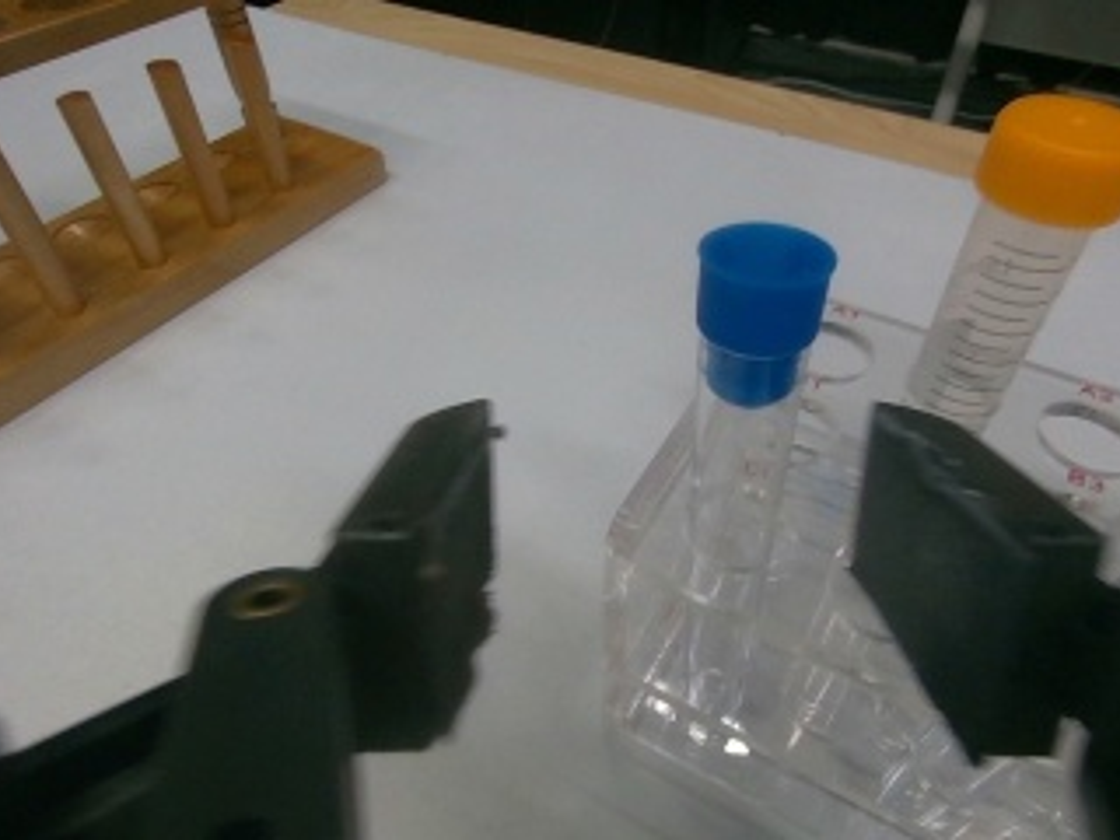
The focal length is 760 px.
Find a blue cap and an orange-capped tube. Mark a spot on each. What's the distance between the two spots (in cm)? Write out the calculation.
Blue cap: pixel (768, 264), depth ≈ 9.1 cm
Orange-capped tube: pixel (1069, 152), depth ≈ 10.2 cm
Difference in the image plane ≈ 4.6 cm
Depth difference = 10.2 - 9.1 = 1.1 cm
Distance = √(difference in the image plane² + depth difference²) = √(4.6² + 1.1²) = 4.7 cm
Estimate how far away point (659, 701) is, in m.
0.168
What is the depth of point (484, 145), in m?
0.354
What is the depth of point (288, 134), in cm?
32.8
